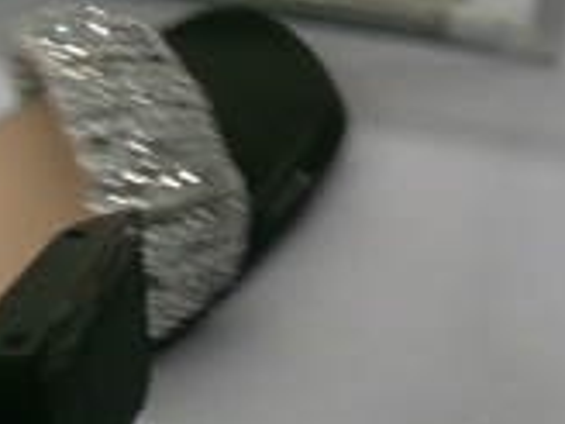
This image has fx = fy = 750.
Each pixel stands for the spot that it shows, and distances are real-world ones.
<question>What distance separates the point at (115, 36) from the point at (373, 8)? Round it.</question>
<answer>10 centimetres</answer>
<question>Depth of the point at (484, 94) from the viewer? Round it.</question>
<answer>22 centimetres</answer>
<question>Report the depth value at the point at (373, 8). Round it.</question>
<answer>24 centimetres</answer>
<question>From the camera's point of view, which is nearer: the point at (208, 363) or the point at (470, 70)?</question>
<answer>The point at (208, 363)</answer>
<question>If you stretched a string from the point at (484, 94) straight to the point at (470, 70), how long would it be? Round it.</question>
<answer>1 centimetre</answer>
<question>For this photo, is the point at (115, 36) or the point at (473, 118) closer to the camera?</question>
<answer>The point at (115, 36)</answer>
